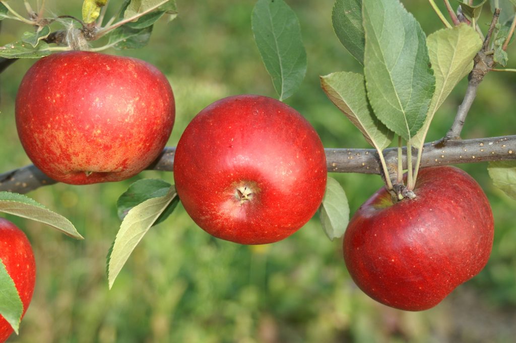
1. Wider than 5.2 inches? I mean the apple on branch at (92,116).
No.
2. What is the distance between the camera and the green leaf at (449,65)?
About 14 inches.
